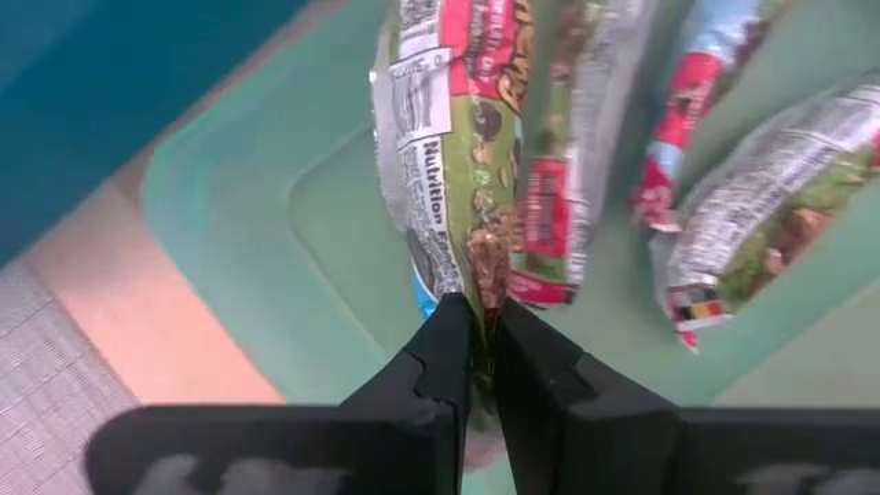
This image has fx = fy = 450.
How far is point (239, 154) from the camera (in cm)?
17.2
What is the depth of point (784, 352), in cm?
17.7
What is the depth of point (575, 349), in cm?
7.4
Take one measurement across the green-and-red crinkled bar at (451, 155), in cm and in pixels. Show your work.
Real size ≈ 3.4 cm
Edge pixels: (377, 148), (518, 162)
Size in the image = √((518 − 377)² + (162 − 148)²) = 142 px
